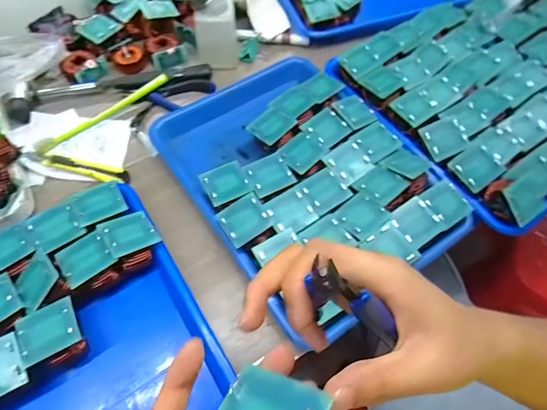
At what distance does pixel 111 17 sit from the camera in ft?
1.791

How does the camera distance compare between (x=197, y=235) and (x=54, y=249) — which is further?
(x=197, y=235)

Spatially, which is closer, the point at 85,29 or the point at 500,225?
the point at 500,225

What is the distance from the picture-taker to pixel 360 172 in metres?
0.415

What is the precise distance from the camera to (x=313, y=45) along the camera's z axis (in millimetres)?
593

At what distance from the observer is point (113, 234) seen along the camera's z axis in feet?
1.174

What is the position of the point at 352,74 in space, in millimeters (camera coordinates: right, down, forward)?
(107, -177, 504)

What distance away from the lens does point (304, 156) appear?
16.34 inches

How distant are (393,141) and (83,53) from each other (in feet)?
1.480

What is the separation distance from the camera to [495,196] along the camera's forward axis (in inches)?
16.34

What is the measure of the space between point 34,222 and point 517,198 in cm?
49.3

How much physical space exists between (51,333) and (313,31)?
1.743 ft

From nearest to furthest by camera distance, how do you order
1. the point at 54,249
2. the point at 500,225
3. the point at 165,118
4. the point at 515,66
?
1. the point at 54,249
2. the point at 500,225
3. the point at 165,118
4. the point at 515,66

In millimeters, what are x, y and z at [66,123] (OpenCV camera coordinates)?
(-283, -112, 506)

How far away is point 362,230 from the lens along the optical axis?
373 millimetres

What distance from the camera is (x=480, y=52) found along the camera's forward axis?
0.533m

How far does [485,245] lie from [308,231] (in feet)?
1.550

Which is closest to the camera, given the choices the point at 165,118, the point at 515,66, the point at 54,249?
the point at 54,249

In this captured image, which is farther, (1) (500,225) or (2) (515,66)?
(2) (515,66)

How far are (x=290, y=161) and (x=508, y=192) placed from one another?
0.234m

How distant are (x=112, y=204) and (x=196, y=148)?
134mm

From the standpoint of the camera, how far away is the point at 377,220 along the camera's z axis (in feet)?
1.256

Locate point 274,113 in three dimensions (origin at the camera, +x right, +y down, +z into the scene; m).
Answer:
(0.001, -0.113, 0.455)
